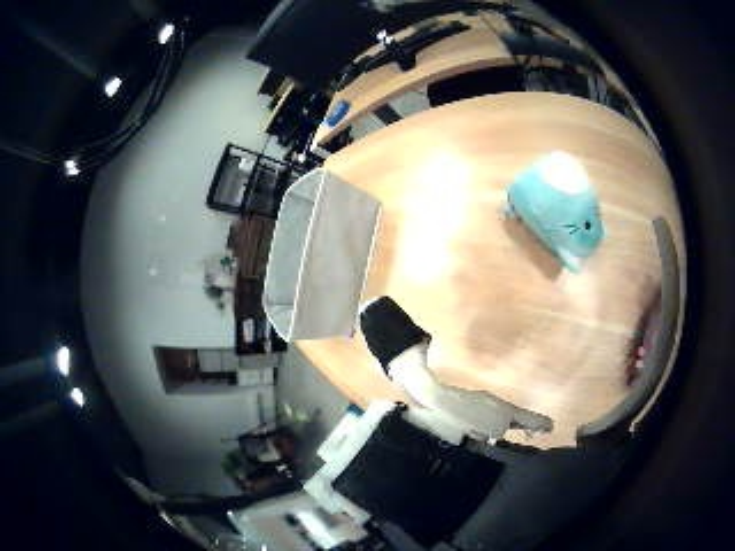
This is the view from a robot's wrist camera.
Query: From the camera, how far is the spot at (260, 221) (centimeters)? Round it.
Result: About 190 centimeters
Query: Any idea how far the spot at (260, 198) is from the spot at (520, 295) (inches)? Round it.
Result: About 113 inches
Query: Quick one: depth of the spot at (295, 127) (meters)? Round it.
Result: About 1.90 meters
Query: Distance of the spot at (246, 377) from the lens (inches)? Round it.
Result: About 93 inches
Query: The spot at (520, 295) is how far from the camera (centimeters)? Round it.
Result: About 18 centimeters
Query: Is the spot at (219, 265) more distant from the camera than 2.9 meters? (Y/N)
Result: N
